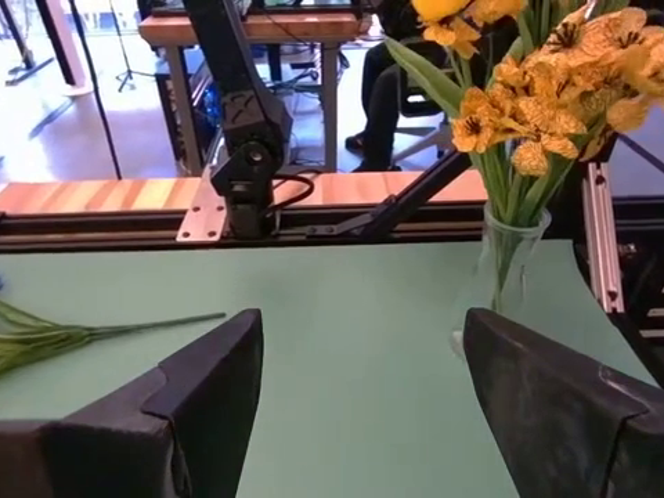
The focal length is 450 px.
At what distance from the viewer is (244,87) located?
17.01 inches

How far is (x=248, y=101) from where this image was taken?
1.423 feet

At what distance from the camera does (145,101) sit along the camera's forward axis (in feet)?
10.182

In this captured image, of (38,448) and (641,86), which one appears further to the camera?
(641,86)

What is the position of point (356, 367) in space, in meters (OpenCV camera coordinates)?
(0.021, 0.103, 0.390)

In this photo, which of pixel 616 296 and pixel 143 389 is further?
pixel 616 296

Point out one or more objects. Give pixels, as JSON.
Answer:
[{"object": "clear glass vase", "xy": [505, 270]}]

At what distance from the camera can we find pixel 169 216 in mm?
549

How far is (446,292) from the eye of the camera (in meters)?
0.454

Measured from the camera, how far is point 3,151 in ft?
8.356

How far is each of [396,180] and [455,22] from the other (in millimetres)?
432

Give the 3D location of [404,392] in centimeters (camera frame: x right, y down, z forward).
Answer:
(6.0, 11.8, 37.0)

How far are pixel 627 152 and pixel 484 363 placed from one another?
2.804m

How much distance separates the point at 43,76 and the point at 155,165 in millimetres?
1964

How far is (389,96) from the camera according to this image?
2.051 metres

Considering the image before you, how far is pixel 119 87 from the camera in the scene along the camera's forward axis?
331.4 cm

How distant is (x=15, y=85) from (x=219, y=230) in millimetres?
3864

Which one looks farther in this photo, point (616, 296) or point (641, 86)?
point (616, 296)
